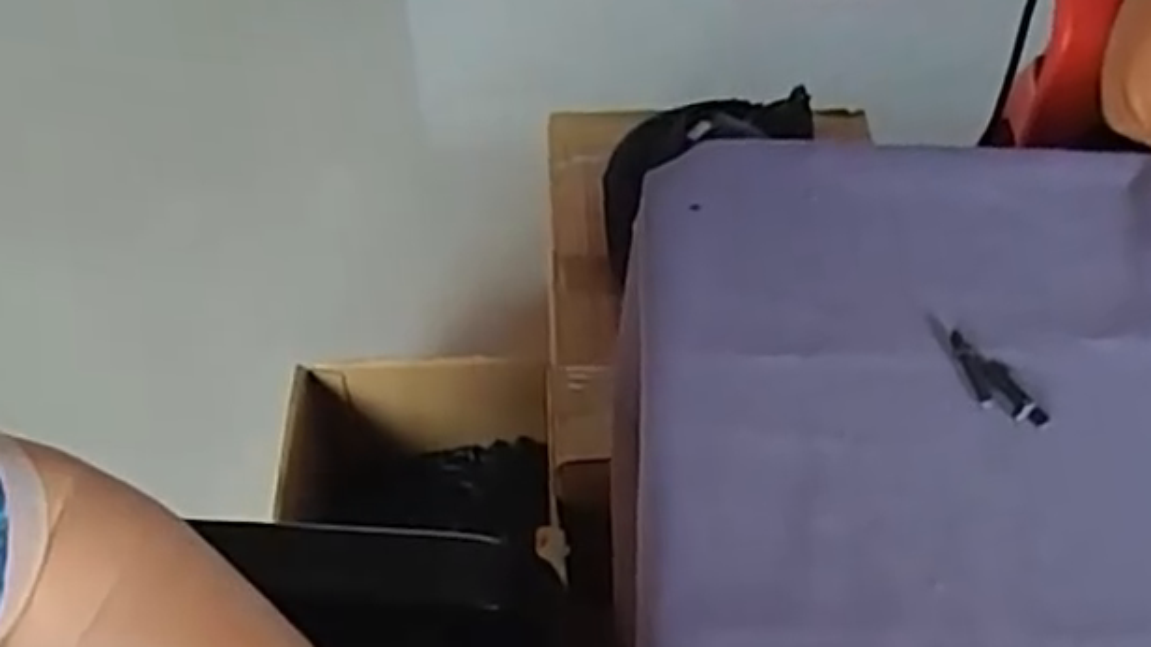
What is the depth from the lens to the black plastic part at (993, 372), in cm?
45.3
